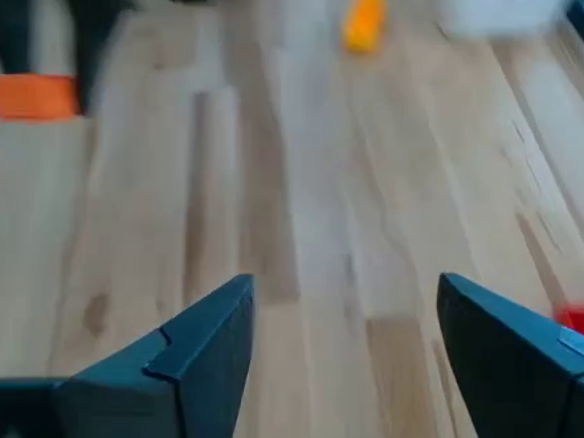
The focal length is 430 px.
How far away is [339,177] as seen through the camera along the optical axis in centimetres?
37.3

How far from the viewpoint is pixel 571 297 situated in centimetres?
30.4

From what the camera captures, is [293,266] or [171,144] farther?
[171,144]

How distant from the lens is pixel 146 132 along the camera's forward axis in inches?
16.43

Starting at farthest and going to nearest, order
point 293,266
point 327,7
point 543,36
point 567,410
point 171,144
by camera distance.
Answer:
point 327,7, point 543,36, point 171,144, point 293,266, point 567,410

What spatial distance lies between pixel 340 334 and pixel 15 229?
0.29 metres

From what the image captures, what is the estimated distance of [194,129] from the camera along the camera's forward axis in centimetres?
41.6

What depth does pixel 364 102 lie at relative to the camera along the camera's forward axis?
16.42 inches

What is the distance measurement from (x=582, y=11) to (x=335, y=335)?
0.44 metres

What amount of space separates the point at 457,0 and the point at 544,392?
449mm

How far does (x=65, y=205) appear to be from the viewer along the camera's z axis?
38.0cm

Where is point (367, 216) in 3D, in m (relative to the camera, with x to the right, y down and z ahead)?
(0.063, -0.002, 0.352)

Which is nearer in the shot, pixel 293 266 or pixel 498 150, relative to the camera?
pixel 293 266

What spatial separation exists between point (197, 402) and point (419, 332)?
26.0 centimetres

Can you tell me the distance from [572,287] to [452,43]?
0.28 m

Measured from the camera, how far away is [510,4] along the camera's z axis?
420 millimetres

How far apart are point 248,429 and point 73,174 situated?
27.3 cm

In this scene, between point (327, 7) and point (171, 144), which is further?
point (327, 7)

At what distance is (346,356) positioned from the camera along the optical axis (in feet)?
0.97

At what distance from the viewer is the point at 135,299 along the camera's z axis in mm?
330

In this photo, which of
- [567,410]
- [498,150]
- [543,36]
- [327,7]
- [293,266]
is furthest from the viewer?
[327,7]

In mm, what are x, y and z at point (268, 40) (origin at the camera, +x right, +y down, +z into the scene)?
(-26, -198, 476)

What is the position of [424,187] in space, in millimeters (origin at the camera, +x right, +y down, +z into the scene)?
(113, -27, 362)
